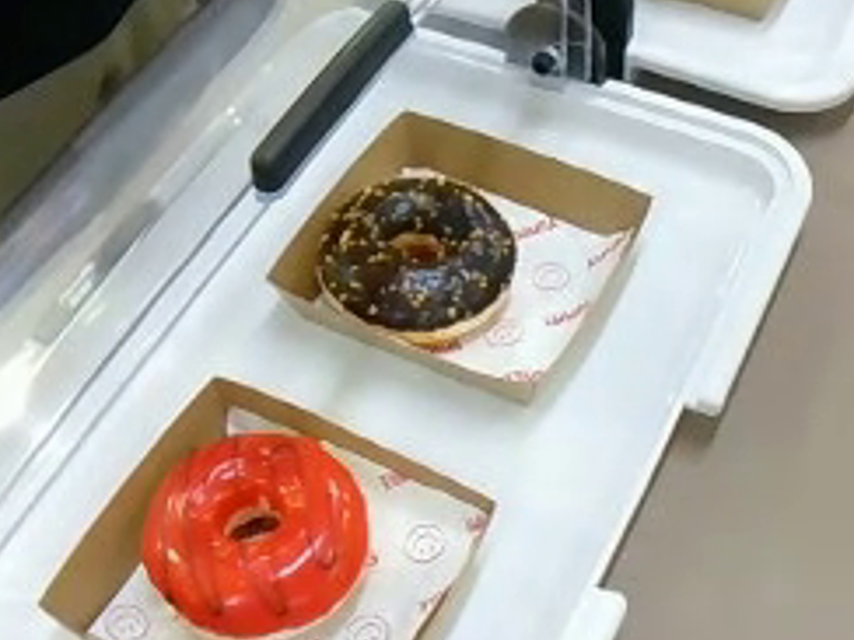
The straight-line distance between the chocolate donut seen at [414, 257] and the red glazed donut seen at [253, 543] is 17 cm.
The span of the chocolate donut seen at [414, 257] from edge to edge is 9 cm.
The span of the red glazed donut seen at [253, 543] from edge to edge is 9 cm.
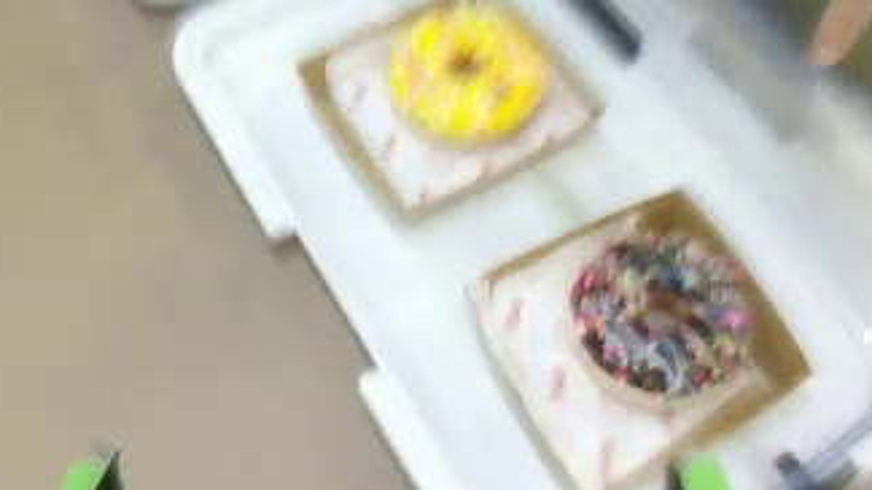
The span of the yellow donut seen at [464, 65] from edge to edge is 9 cm.
